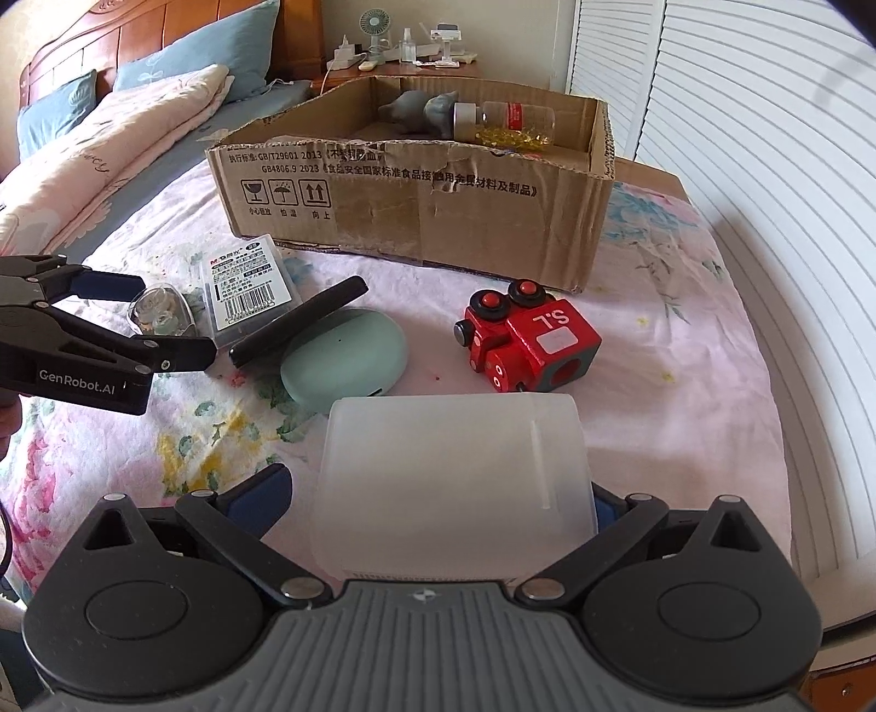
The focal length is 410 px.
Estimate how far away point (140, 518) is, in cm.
6.8
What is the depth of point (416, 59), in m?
1.026
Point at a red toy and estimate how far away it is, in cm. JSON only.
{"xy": [530, 339], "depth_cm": 16.8}
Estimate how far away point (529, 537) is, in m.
0.090
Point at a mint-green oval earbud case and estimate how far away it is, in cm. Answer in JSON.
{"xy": [354, 352], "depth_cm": 17.2}
